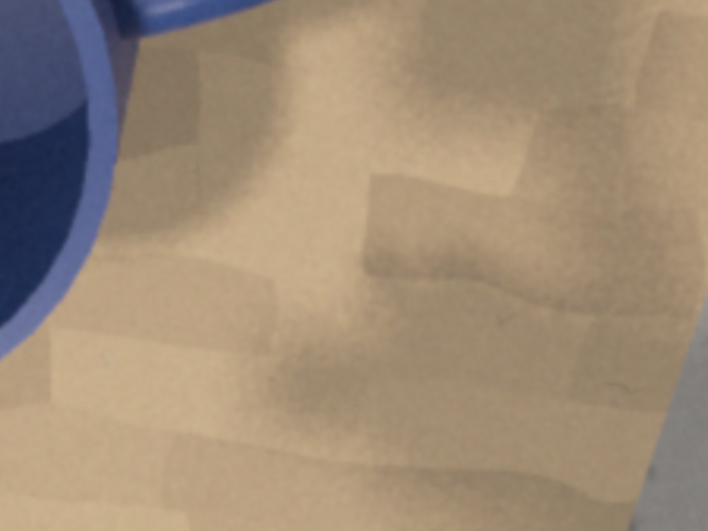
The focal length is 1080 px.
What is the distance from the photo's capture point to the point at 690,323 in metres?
0.263

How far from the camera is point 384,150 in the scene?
9.29 inches

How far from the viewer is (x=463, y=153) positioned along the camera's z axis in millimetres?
239

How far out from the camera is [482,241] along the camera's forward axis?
0.248 metres

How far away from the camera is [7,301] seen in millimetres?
128

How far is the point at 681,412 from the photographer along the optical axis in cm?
27.3

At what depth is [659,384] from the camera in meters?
0.268

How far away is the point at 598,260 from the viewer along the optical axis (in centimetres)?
25.4
